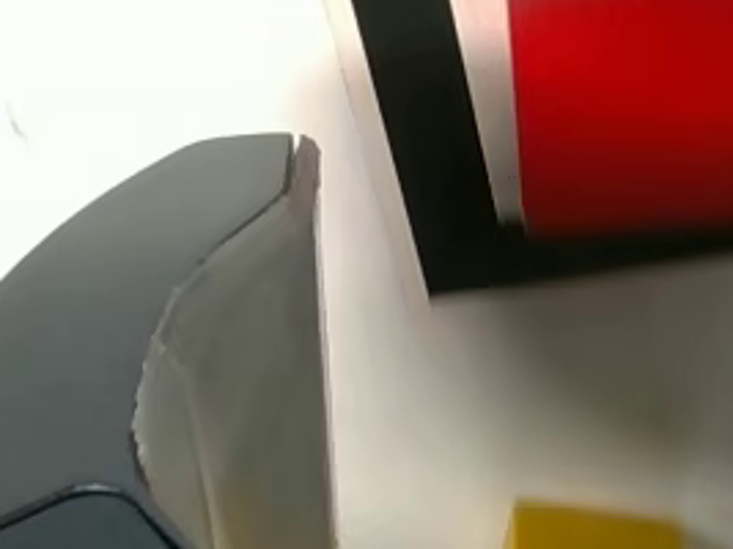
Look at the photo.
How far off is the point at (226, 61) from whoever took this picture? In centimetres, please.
~21.1 centimetres

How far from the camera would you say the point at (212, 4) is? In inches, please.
~8.1 inches

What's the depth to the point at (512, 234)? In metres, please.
~0.225 metres

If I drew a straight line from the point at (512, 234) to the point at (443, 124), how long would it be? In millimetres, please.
~29 millimetres

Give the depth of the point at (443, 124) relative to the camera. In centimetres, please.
~21.4 centimetres

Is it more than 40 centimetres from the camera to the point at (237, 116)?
no

